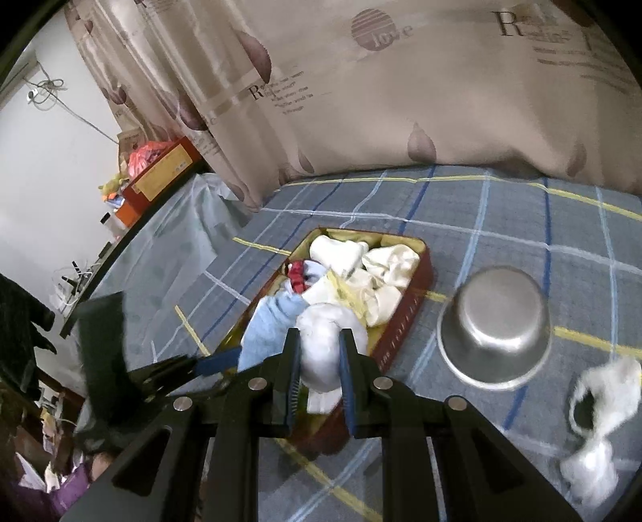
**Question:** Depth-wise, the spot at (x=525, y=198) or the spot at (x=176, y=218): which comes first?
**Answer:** Going with the spot at (x=525, y=198).

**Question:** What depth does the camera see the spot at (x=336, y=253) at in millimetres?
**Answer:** It's 315 millimetres away.

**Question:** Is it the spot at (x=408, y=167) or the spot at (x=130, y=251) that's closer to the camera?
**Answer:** The spot at (x=408, y=167), I think.

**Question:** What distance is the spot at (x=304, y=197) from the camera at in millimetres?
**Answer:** Maybe 551 millimetres.

